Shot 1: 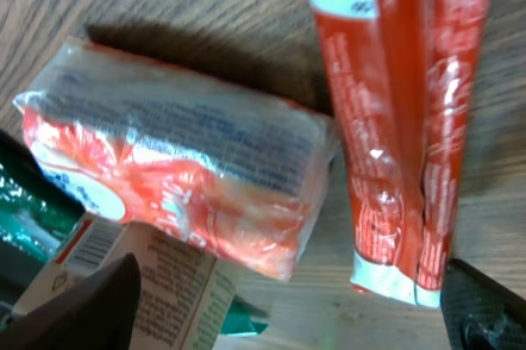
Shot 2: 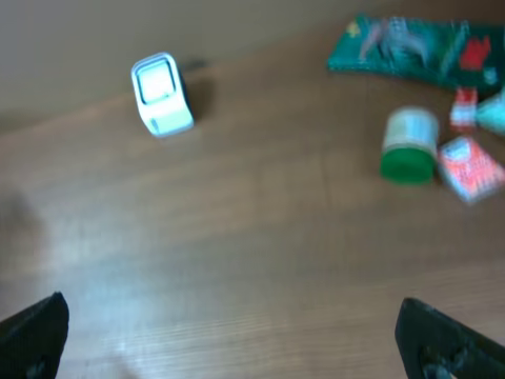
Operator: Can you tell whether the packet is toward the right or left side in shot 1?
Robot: Left.
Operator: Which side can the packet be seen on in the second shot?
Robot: Right.
